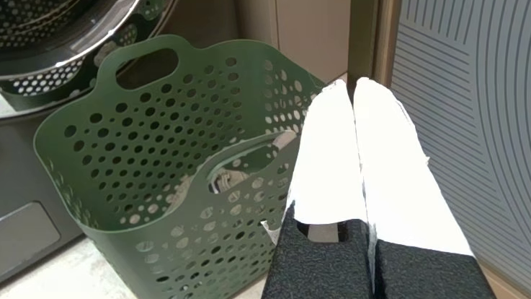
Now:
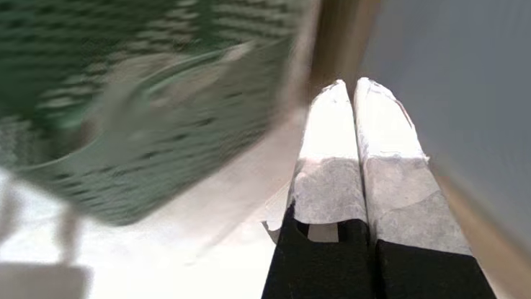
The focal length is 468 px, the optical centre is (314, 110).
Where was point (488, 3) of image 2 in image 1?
[477, 83]
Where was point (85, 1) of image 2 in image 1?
[162, 128]
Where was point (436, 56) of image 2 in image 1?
[448, 138]
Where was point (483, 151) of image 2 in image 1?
[508, 220]
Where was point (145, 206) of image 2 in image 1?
out of view
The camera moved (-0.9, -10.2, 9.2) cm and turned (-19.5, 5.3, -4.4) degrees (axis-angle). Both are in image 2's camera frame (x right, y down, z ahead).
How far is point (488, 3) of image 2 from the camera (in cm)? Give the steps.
In image 1: (477, 83)
Lens distortion: small
Without the rotation = (477, 83) rotated by (19.5, -5.3, 4.4) degrees = (448, -71)
Disparity in y = -71 - 3 = -74 px
Pixels from centre = -71 - 110 = -181 px
Depth = (focal length · move down - pixels from centre · move ahead) / disparity = (468 · (-10.2) - (-181) · 9.2) / (-74) = (-4773.6 - (-1665.2)) / (-74) = -3108.4 / (-74) = 42.0 cm
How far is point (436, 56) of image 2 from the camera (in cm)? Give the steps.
In image 1: (448, 138)
Lens distortion: small
Without the rotation = (448, 138) rotated by (19.5, -5.3, 4.4) degrees = (409, -15)
Disparity in y = -15 - 56 = -71 px
Pixels from centre = -15 - 110 = -125 px
Depth = (focal length · move down - pixels from centre · move ahead) / disparity = (468 · (-10.2) - (-125) · 9.2) / (-71) = (-4773.6 - (-1150)) / (-71) = -3623.6 / (-71) = 51.0 cm
